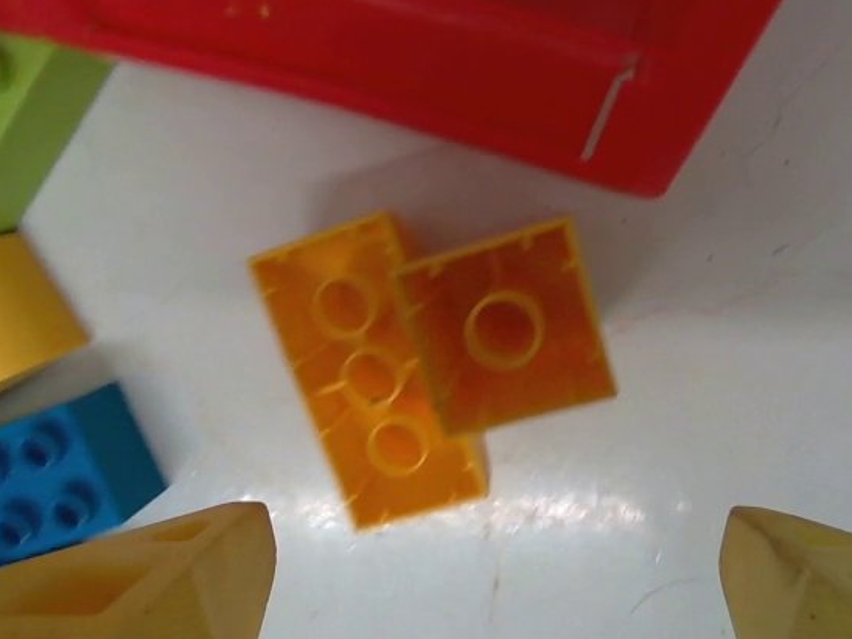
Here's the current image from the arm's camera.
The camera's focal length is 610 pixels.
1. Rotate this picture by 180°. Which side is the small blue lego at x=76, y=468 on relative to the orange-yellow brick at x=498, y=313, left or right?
right
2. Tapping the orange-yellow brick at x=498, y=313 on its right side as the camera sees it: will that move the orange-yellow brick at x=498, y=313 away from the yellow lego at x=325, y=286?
no
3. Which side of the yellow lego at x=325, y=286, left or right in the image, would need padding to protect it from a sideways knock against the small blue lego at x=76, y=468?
left
